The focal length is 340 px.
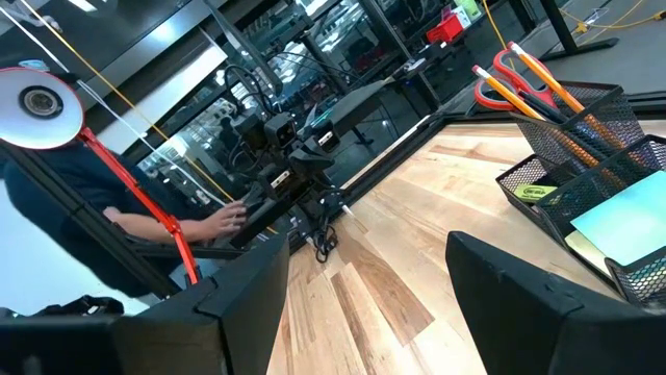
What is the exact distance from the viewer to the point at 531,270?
0.08 meters

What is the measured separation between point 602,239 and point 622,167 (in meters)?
0.07

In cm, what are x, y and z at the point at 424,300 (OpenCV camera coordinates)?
(9.2, 12.4, 36.9)

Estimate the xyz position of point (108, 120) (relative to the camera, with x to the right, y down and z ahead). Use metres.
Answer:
(-2.093, -0.607, 3.035)

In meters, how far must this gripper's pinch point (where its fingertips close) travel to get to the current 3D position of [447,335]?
0.25

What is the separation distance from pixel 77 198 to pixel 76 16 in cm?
307.9

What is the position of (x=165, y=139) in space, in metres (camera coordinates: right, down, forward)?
(-1.672, -0.464, 3.237)

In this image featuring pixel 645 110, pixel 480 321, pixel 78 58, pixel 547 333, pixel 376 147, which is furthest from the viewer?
pixel 376 147

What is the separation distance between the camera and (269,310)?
8.3 cm

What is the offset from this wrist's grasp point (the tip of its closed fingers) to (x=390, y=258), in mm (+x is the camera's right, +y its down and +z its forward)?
(62, 83, 372)

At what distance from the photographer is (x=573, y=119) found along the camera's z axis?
279 mm

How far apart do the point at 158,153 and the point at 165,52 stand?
3.089 ft

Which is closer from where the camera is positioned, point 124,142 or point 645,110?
point 645,110

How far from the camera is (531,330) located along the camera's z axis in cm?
6.7

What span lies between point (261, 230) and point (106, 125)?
2.79 m

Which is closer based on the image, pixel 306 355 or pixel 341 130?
pixel 306 355

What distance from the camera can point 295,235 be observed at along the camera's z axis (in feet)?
2.54

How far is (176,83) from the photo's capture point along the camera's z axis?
124.40 inches

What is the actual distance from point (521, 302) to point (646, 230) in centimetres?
25.0

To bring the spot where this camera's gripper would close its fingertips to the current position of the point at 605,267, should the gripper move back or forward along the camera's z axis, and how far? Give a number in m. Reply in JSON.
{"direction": "forward", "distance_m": 0.138}

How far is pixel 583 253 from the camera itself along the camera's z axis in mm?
270

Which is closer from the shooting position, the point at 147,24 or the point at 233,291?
the point at 233,291

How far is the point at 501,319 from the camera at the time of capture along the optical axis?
0.08 m

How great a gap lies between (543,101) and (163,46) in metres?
3.45

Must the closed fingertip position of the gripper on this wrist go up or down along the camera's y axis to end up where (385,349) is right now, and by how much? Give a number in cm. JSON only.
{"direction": "down", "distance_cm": 14.9}

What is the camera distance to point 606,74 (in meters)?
2.19

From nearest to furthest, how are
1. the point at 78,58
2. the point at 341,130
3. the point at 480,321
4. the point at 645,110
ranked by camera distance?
the point at 480,321
the point at 645,110
the point at 341,130
the point at 78,58
